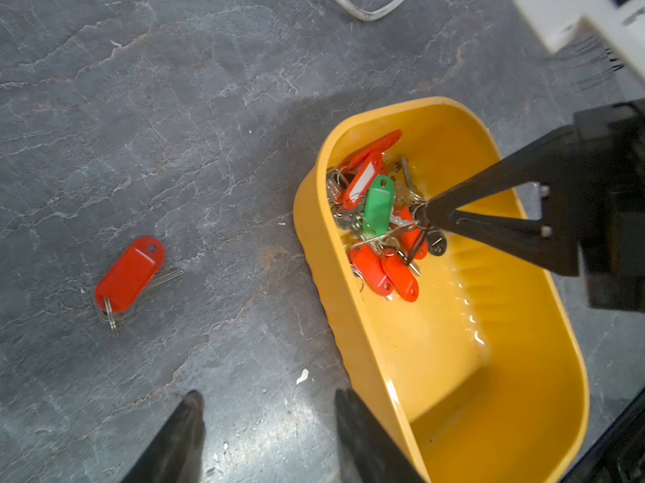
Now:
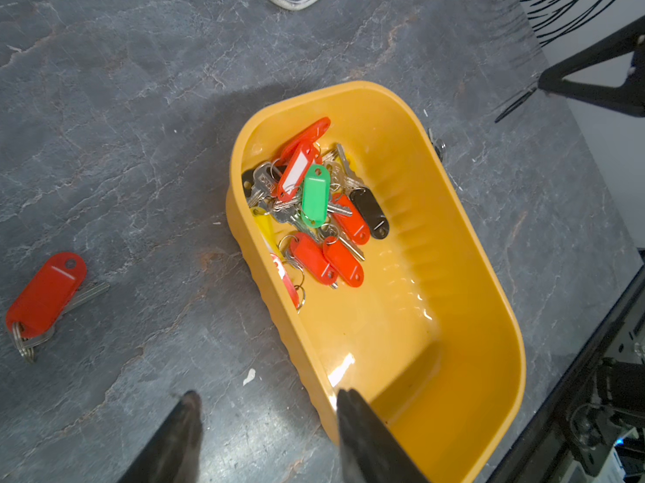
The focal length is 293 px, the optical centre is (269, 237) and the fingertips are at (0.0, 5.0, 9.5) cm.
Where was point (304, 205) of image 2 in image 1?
[367, 215]
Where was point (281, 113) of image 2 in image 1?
[363, 123]
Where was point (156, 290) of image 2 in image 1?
[224, 282]
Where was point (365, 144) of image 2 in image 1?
[432, 159]
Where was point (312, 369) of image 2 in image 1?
[380, 376]
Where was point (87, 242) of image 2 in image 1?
[166, 229]
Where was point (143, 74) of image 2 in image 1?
[224, 75]
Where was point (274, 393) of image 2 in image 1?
[324, 396]
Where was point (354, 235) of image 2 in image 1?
[412, 249]
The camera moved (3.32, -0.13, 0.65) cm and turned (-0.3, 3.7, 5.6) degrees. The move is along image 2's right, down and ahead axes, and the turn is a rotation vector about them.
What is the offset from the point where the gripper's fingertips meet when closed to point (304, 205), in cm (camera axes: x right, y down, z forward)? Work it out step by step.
In image 1: (367, 215)
Lens distortion: small
Corrected for the turn = (367, 215) rotated by (0.3, -3.7, -5.6) degrees = (344, 206)
Shift in x = 344 − 304 = 40 px
Pixels from centre = 344 − 269 = 75 px
Depth = (focal length × move right − pixels from centre × move ahead) ÷ shift = (293 × 3.32 − 75 × 0.65) ÷ 40 = (972.76 − 48.75) ÷ 40 = 924.01 ÷ 40 = 23.1 cm
Right of the camera ≈ 2.8 cm
Down from the camera ≈ -2.3 cm
From the fingertips = (right, down, depth) − fingertips = (2.8, -2.3, 23.1) − (0.0, 5.0, 9.5) = (2.8, -7.3, 13.6) cm
Would the fingertips close on that exact spot? no
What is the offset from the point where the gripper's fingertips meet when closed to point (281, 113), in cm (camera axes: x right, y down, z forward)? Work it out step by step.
In image 1: (363, 123)
Lens distortion: small
Corrected for the turn = (363, 123) rotated by (0.3, -3.7, -5.6) degrees = (331, 116)
Shift in x = 331 − 281 = 50 px
Pixels from centre = 331 − 269 = 62 px
Depth = (focal length × move right − pixels from centre × move ahead) ÷ shift = (293 × 3.32 − 62 × 0.65) ÷ 50 = (972.76 − 40.3) ÷ 50 = 932.46 ÷ 50 = 18.6 cm
Right of the camera ≈ 0.8 cm
Down from the camera ≈ -7.4 cm
From the fingertips = (right, down, depth) − fingertips = (0.8, -7.4, 18.6) − (0.0, 5.0, 9.5) = (0.8, -12.4, 9.1) cm
Would the fingertips close on that exact spot? no
